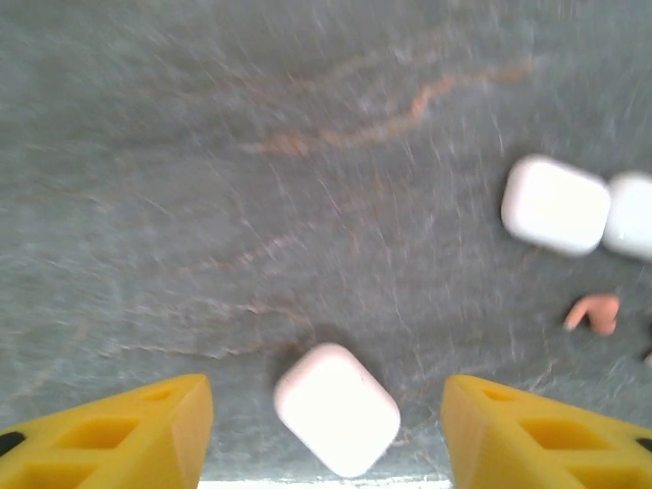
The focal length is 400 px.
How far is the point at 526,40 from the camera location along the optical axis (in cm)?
23.4

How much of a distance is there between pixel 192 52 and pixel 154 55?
0.018 m

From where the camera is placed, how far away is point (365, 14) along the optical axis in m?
0.215

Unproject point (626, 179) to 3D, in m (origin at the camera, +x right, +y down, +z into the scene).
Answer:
(0.172, -0.037, 0.224)

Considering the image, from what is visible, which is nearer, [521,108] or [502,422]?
[502,422]

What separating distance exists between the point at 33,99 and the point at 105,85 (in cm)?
3.2

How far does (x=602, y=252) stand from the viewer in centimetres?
23.8

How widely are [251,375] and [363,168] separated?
119 millimetres

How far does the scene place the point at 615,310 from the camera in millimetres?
222

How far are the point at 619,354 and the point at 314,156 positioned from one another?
216mm

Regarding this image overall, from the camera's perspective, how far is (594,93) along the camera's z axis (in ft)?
0.795

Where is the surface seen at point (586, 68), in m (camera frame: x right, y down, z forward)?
(0.162, -0.108, 0.242)

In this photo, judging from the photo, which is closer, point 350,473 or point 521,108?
point 350,473

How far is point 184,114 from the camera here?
19.4 centimetres

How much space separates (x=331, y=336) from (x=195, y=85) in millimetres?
142

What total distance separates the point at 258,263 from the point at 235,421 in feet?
0.252

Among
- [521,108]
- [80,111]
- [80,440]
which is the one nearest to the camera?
[80,440]

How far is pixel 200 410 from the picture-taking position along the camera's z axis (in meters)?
0.085

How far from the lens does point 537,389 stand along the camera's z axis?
0.226m

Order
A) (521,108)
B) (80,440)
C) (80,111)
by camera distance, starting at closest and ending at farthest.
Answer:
1. (80,440)
2. (80,111)
3. (521,108)

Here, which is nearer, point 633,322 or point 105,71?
point 105,71

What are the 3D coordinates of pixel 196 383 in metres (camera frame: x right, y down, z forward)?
(-0.026, 0.029, 0.084)

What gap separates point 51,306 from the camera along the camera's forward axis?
179 millimetres
